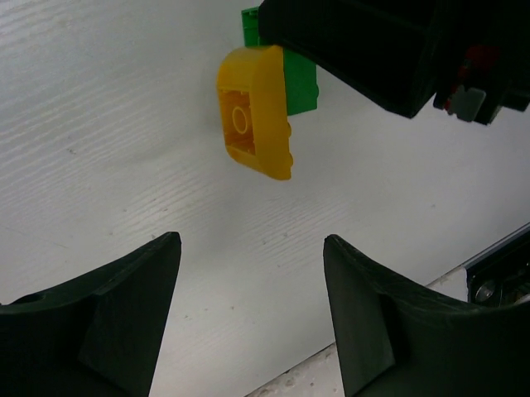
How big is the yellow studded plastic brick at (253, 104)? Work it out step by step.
Physical size ≈ 5.7 cm
Edge pixels: (248, 48), (259, 171)
Size in pixels = sqrt((259 - 248)^2 + (171 - 48)^2) = 123 px
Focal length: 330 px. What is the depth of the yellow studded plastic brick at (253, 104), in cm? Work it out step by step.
Distance = focal length * physical size / size in pixels = 330 * 5.7 / 123 = 15.3 cm
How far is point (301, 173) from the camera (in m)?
0.223
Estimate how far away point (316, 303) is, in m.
0.282
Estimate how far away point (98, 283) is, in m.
0.087
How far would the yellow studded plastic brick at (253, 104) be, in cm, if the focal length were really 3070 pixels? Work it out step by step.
Distance = focal length * physical size / size in pixels = 3070 * 5.7 / 123 = 142.3 cm
